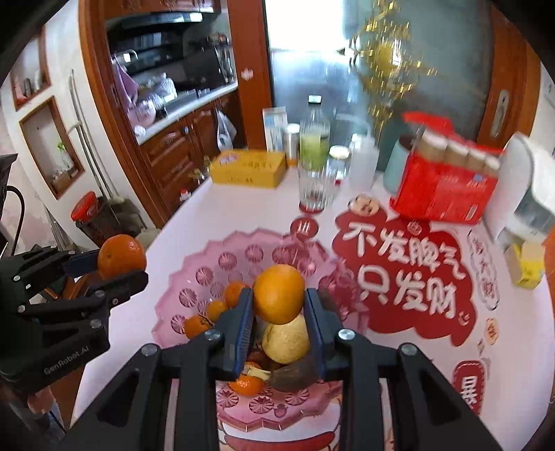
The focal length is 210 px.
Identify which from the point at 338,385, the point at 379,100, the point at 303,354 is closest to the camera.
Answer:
the point at 338,385

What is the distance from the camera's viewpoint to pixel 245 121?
1.821 ft

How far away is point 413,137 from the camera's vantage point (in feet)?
1.31

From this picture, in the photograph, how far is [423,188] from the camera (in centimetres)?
34.8

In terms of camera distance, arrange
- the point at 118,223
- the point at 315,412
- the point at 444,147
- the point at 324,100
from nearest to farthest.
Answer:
the point at 315,412 < the point at 444,147 < the point at 324,100 < the point at 118,223

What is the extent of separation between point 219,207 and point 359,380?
464 mm

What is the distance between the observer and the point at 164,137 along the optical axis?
109.2 cm

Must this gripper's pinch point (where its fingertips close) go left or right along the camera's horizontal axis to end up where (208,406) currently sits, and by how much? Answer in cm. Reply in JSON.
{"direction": "left", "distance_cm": 2.2}

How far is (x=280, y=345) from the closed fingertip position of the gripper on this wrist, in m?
0.12

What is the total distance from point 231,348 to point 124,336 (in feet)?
1.18

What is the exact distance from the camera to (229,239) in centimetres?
32.4

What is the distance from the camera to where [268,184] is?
1.618 feet

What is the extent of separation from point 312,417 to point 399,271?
28.2cm

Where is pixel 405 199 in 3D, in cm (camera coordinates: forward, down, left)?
(38.8, -8.4, -27.1)

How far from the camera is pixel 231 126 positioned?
65.14 inches

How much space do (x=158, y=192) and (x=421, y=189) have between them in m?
1.27

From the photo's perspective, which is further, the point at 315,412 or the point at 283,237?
the point at 283,237

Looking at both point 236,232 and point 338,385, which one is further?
point 236,232

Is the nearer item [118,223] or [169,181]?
[118,223]

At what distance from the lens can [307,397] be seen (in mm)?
186

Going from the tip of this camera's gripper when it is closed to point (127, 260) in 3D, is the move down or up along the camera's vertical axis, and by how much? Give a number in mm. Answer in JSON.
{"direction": "up", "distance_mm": 21}

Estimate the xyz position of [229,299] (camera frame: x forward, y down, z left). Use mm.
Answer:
(287, 86, 69)

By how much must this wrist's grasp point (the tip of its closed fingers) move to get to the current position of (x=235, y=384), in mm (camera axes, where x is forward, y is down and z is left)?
(69, 130, 50)

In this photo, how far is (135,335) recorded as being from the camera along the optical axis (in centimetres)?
28.4

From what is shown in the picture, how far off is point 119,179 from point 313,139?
1167mm

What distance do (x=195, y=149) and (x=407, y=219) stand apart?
4.854 ft

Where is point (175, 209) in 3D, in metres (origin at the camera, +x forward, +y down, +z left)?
(1.340, -0.207, 0.713)
